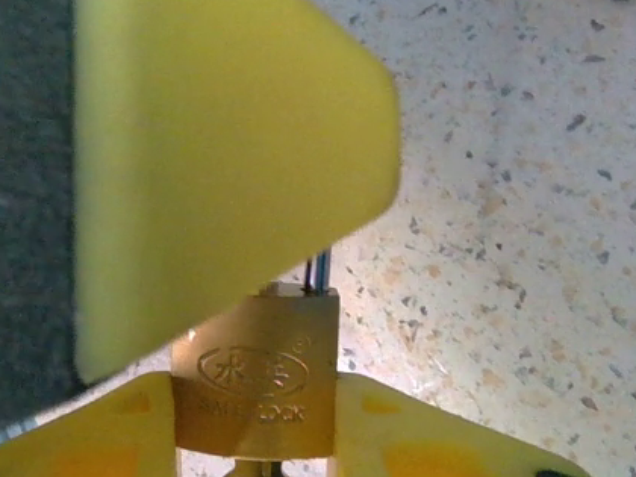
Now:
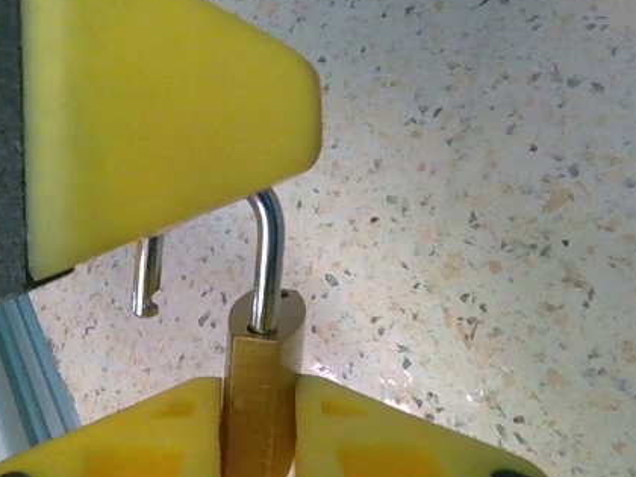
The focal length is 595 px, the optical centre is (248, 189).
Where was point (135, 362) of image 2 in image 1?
hidden
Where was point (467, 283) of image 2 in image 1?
[408, 287]
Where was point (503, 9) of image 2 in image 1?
[441, 20]
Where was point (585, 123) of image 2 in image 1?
[516, 130]
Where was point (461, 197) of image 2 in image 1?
[402, 203]
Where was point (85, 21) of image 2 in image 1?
moved
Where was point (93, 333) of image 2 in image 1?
hidden
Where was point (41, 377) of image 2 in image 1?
hidden
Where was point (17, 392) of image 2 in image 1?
out of view
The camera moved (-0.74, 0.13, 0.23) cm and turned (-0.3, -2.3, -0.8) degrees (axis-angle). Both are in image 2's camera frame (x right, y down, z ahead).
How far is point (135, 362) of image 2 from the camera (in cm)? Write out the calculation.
Match in image 1: hidden, so can't triangulate
Depth: about 20.1 cm
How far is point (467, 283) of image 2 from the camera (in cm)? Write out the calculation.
Match in image 1: (408, 287)
Lens distortion: small
Without the rotation = (408, 287) rotated by (0.3, 2.3, 0.8) degrees = (432, 287)
Shift in x = 432 - 467 = -35 px
Pixels from centre = 432 - 248 = 184 px
Depth = (focal length * move right - pixels from centre * move ahead) / shift = (595 * (-0.74) - 184 * 0.23) / (-35) = (-440.3 - 42.32) / (-35) = -482.62 / (-35) = 13.8 cm
